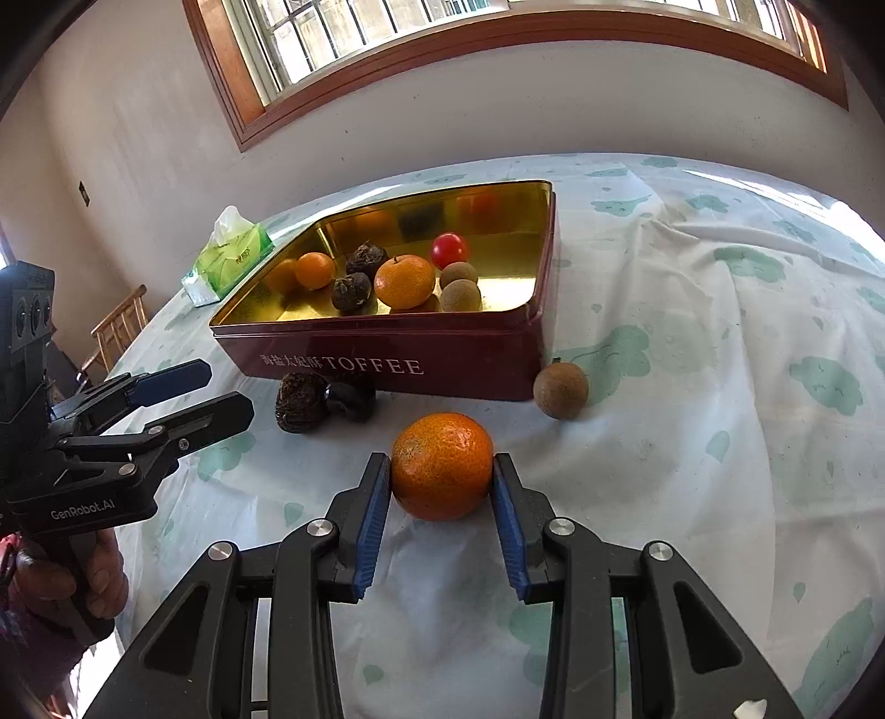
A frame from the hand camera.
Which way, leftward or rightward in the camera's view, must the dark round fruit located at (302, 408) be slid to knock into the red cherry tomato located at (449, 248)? rightward
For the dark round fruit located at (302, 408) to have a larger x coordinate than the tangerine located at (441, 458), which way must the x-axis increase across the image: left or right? left
